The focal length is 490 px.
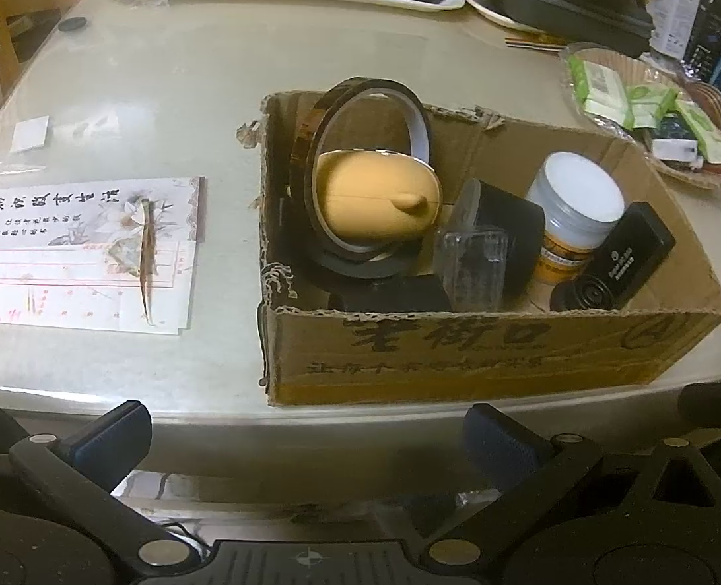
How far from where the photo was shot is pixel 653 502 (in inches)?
2.63

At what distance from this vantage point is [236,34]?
1.313 ft

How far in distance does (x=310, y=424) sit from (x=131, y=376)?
0.09 meters

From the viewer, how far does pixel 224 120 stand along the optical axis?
32.5cm

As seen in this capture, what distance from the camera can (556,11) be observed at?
45.9 cm

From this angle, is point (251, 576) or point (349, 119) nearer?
point (251, 576)

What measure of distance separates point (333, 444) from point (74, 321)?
0.14 m

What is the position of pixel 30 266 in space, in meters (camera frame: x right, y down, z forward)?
(-0.181, -0.015, 0.227)

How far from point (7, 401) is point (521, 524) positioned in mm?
227

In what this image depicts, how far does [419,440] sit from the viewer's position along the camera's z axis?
9.35 inches

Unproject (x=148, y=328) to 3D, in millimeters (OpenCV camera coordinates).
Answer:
(-104, 18, 225)

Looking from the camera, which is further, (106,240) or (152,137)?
(152,137)

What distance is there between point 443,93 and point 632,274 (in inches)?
9.15

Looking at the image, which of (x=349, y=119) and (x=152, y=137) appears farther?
(x=152, y=137)

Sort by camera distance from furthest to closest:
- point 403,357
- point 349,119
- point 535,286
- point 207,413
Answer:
point 535,286
point 349,119
point 207,413
point 403,357

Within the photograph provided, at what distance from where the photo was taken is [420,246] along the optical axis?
23.8 cm

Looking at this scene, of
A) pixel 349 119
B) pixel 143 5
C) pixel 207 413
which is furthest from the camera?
pixel 143 5

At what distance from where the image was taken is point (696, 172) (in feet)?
1.33

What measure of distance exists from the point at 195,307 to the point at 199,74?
0.22 m

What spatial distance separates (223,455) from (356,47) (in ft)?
1.21

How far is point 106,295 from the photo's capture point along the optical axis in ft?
0.75

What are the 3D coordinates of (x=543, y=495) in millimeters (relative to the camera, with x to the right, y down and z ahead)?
(32, 35, 76)

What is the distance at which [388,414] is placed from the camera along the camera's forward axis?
0.22 metres
